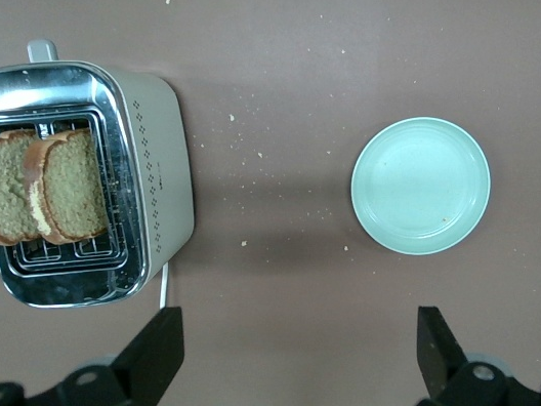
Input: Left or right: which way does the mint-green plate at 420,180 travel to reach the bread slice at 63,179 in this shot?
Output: left
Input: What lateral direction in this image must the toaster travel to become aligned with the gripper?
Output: right
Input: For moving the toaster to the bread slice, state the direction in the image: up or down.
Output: down
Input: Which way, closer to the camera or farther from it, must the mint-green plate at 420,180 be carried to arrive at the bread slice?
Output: closer
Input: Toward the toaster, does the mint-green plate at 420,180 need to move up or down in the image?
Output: up
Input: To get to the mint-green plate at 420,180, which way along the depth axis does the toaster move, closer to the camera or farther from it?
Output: farther
